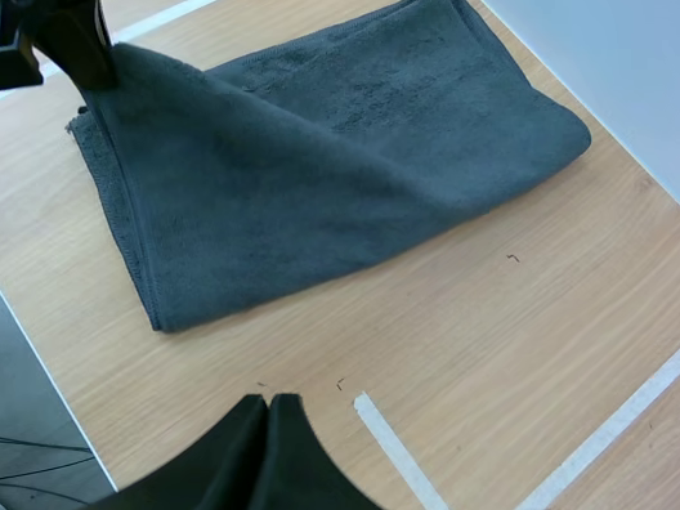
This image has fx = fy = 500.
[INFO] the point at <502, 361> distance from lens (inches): 13.3
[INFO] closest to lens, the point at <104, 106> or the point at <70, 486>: point at <104, 106>
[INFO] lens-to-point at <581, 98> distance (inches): 16.9
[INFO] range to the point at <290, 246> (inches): 13.5
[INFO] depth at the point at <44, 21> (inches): 8.7
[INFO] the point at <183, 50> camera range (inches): 15.5
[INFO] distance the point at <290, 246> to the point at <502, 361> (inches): 6.5
